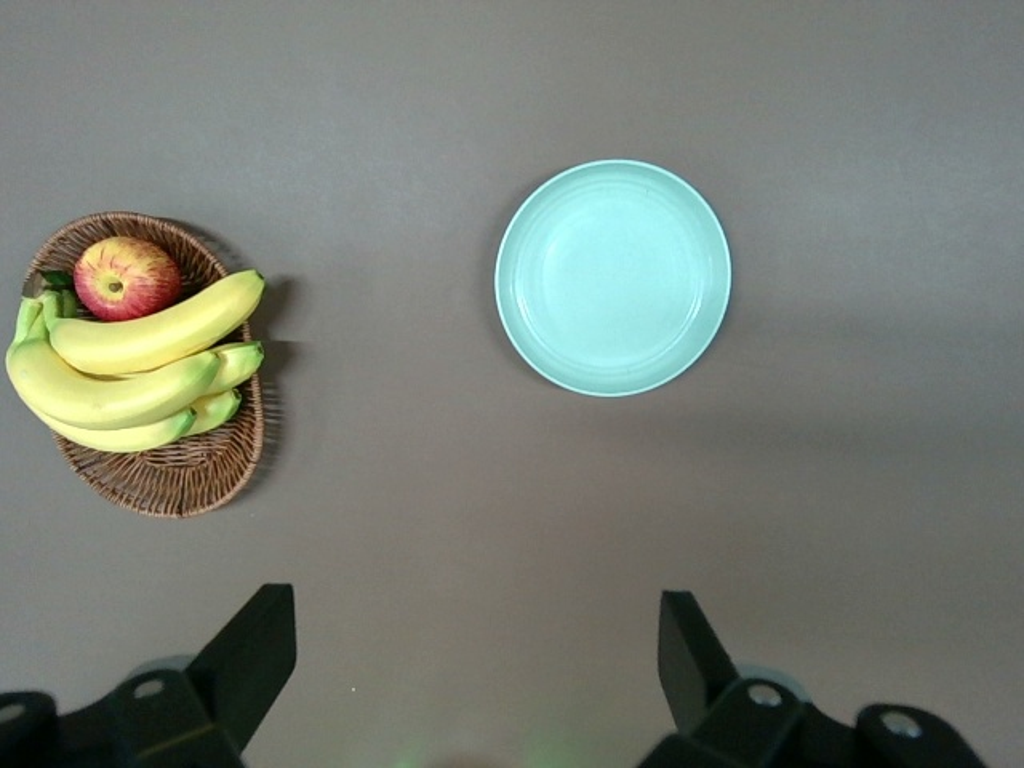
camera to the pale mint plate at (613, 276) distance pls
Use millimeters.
Approximately 544 mm
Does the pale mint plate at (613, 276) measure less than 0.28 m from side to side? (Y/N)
Y
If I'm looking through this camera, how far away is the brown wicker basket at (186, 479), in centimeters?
Approximately 59.7 cm
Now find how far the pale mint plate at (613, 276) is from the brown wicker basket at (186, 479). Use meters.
Approximately 0.449 m
